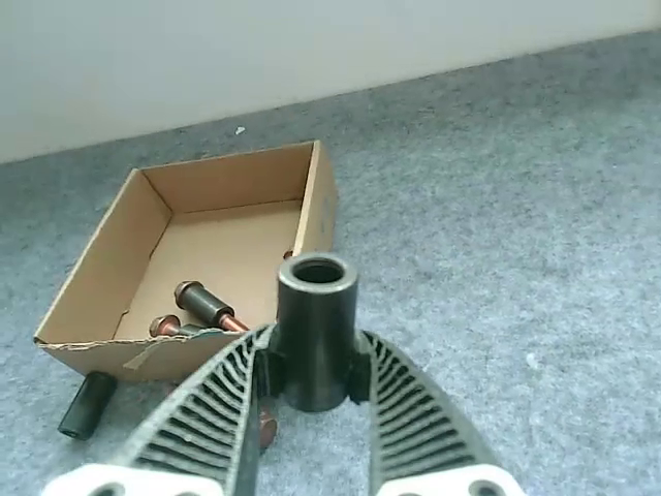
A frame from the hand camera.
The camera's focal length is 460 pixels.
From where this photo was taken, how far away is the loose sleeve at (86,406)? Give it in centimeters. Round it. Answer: Its depth is about 27 cm.
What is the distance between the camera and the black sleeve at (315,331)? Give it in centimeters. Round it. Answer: 10 cm, roughly.
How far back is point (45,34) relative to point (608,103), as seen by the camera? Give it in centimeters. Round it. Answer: 8 cm farther.
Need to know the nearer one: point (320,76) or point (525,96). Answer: Pretty sure it's point (525,96).
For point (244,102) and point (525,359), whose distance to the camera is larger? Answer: The more distant is point (244,102).
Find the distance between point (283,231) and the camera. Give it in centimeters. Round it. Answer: Looks like 35 cm.
